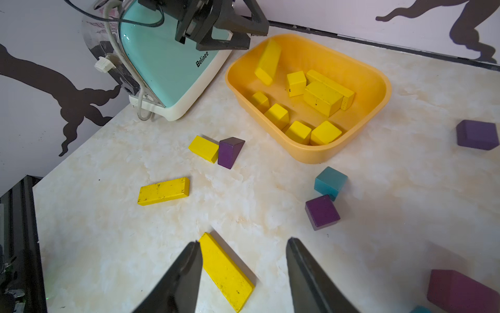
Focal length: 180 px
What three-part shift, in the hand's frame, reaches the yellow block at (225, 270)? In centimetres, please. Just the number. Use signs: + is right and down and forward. -2.3, 13.5, 7.1
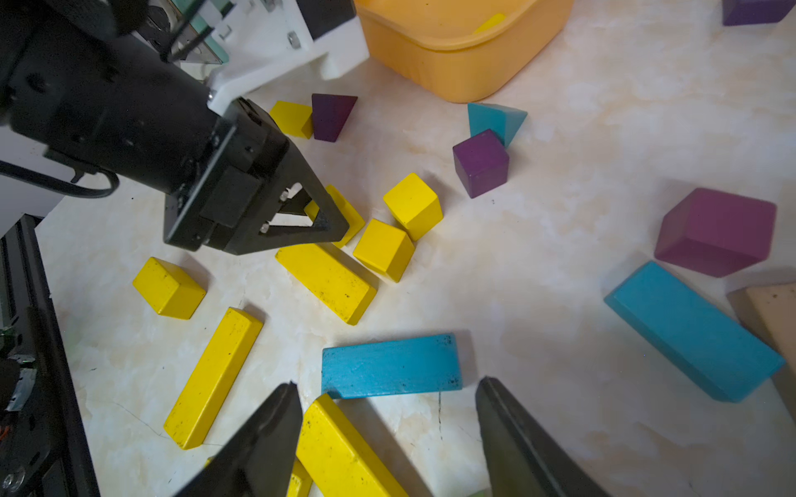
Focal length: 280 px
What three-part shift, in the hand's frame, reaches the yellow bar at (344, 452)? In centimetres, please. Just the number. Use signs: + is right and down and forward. -2.5, 8.1, 2.7
